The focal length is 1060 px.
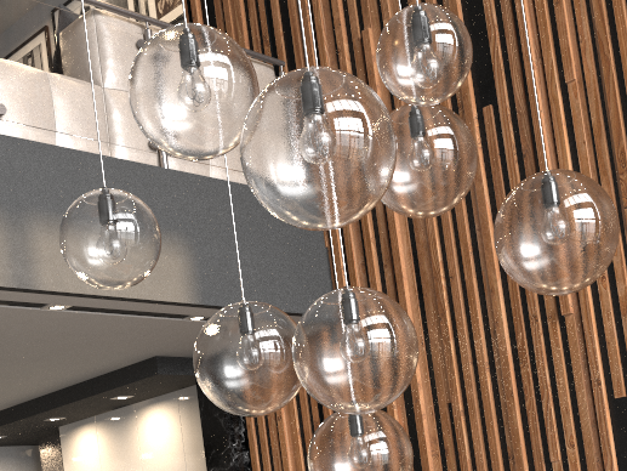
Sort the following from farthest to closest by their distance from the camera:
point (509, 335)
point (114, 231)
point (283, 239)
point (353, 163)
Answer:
1. point (283, 239)
2. point (509, 335)
3. point (114, 231)
4. point (353, 163)

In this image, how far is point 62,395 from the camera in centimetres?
631

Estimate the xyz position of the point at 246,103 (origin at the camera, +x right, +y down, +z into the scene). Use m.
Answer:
(-0.11, -0.21, 1.85)

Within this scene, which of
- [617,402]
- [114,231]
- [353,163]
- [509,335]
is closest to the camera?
[353,163]

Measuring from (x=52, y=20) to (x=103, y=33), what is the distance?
25 cm

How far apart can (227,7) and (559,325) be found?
274 cm

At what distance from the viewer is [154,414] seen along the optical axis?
6413 mm

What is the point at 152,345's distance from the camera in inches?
214

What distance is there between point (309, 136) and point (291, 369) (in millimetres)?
702

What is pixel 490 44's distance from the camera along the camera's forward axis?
192 inches

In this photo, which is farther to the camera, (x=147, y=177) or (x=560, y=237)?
(x=147, y=177)

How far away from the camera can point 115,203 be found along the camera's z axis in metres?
1.99

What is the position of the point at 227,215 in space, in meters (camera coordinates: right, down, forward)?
(-0.39, -0.08, 5.00)

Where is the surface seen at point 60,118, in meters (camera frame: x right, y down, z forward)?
(-1.04, -0.46, 4.60)

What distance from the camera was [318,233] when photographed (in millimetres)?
5418

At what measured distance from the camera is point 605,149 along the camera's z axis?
439 cm

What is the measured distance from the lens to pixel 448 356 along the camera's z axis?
15.7 ft

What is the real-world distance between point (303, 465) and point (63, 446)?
7.72ft

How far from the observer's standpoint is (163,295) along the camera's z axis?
459cm

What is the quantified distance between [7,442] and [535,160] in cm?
465

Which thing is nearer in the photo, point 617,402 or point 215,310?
point 617,402

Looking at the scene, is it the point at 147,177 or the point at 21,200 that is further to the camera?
the point at 147,177

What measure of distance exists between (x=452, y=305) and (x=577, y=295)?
646 mm
